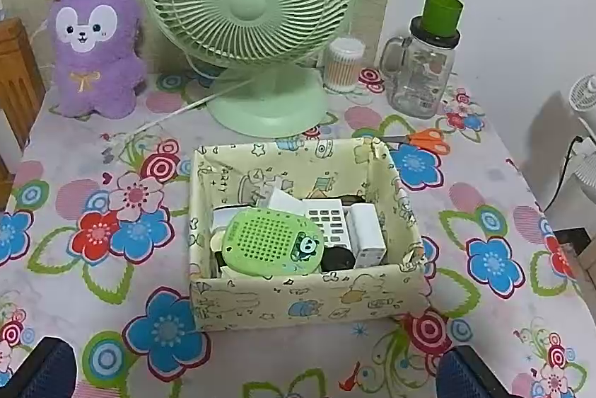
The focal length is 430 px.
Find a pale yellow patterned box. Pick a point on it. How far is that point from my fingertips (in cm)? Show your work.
Where the fingertips would meet: pixel (252, 329), depth ≈ 13.1 cm
Pale yellow patterned box: pixel (227, 174), depth ≈ 44.4 cm
Forward = object depth - fingertip depth = 44.4 - 13.1 = 31.3 cm
Right of the fingertips ≈ -2.7 cm
Down from the fingertips ≈ -7.8 cm
Total distance = √(forward² + right² + down²) = √(31.3² + (-2.7)² + (-7.8)²) = 32.4 cm
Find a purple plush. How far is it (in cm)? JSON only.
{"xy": [93, 24], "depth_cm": 50.9}
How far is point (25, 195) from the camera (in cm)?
50.7
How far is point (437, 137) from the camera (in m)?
0.588
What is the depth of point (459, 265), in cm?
45.4
